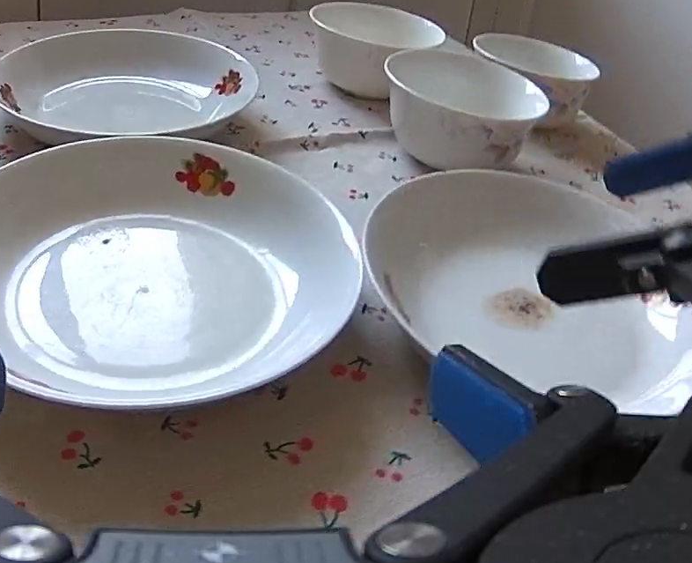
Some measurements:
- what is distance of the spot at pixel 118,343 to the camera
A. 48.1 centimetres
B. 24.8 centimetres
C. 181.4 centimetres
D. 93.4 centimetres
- B
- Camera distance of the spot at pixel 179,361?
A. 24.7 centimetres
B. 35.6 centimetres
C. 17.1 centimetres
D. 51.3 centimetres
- A
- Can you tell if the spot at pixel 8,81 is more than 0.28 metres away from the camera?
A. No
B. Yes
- B
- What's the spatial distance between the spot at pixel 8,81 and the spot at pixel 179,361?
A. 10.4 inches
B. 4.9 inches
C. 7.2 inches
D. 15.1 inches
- A
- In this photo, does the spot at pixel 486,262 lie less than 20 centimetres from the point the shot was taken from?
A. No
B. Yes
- A
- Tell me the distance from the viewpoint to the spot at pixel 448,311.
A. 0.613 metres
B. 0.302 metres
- B
